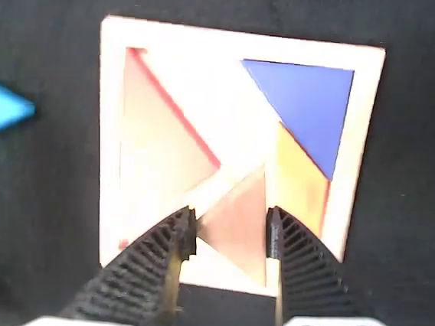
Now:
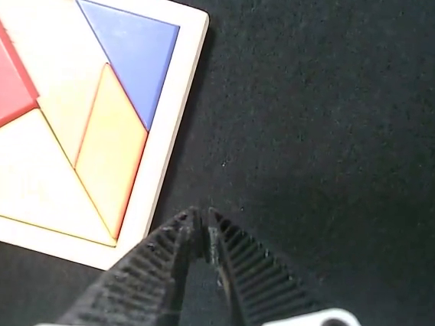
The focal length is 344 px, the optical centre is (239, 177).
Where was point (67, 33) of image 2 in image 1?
[236, 98]
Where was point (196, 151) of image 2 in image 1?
[378, 193]
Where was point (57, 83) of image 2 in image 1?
[236, 149]
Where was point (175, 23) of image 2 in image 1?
[348, 67]
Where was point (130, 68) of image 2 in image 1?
[305, 124]
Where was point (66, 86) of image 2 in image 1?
[245, 151]
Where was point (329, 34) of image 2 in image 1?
out of view
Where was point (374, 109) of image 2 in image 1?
out of view
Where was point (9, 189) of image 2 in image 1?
[212, 246]
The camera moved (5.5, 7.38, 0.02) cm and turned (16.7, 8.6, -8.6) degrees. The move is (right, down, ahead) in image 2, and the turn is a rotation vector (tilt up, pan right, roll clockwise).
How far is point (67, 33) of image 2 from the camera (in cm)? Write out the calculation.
Same point in image 1: (236, 98)
Lens distortion: small
With the camera's turn undone = (236, 98) rotated by (-16.7, -8.6, 8.6) degrees = (189, 196)
Shift in y = 196 - 33 = 163 px
Pixels from centre = 196 - 177 = 19 px
Depth = (focal length × move down - pixels from centre × move ahead) / shift = (344 × 7.38 - 19 × 0.02) / 163 = (2538.72 - 0.38) / 163 = 2538.34 / 163 = 15.6 cm
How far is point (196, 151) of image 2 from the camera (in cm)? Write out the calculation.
Same point in image 1: (378, 193)
Lens distortion: small
With the camera's turn undone = (378, 193) rotated by (-16.7, -8.6, 8.6) degrees = (316, 312)
Shift in y = 312 - 151 = 161 px
Pixels from centre = 312 - 177 = 135 px
Depth = (focal length × move down - pixels from centre × move ahead) / shift = (344 × 7.38 - 135 × 0.02) / 161 = (2538.72 - 2.7) / 161 = 2536.02 / 161 = 15.8 cm
